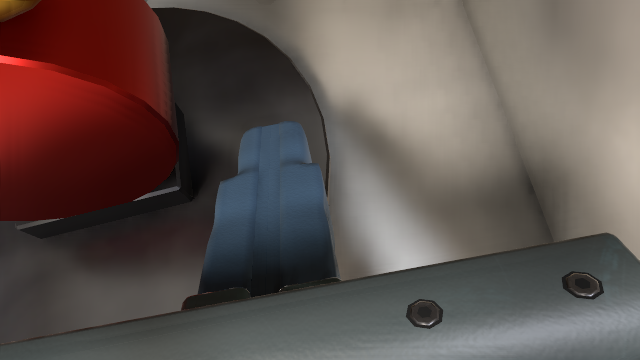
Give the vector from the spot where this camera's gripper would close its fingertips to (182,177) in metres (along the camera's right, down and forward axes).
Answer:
(-0.035, 0.009, 0.010)

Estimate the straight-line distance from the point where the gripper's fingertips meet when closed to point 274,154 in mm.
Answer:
23

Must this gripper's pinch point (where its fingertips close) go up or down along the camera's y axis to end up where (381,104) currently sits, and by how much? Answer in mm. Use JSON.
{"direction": "up", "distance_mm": 21}

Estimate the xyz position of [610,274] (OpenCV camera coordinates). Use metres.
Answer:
(0.038, 0.012, 0.059)

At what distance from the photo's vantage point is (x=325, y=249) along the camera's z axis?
92 millimetres

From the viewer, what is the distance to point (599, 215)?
127 millimetres

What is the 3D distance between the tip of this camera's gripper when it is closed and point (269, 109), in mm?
35

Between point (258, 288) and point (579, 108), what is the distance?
0.10 metres

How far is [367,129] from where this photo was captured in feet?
0.60

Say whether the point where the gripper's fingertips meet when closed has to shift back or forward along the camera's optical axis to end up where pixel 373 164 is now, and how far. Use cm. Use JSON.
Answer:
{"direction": "forward", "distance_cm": 2.6}

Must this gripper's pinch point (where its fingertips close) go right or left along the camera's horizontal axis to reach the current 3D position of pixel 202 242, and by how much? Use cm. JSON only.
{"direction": "left", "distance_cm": 2.8}

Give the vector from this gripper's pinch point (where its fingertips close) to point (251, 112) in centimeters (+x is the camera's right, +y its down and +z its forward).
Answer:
(-1.3, -1.7, 3.0)

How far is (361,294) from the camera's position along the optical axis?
0.06m

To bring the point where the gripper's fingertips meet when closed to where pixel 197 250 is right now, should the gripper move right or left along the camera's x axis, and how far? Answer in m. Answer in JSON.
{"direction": "left", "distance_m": 0.030}

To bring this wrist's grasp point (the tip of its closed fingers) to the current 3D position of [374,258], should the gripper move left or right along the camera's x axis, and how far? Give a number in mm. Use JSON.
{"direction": "right", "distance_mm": 34}

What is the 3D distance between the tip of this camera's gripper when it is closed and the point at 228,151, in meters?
0.03

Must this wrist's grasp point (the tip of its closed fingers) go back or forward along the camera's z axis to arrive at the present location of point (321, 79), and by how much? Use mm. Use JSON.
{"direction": "forward", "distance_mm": 45}

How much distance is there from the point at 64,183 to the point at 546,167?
0.510 ft

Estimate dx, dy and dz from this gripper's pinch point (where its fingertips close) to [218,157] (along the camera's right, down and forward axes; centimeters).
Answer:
(-2.5, 0.1, 2.3)

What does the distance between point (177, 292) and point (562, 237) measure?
0.13m
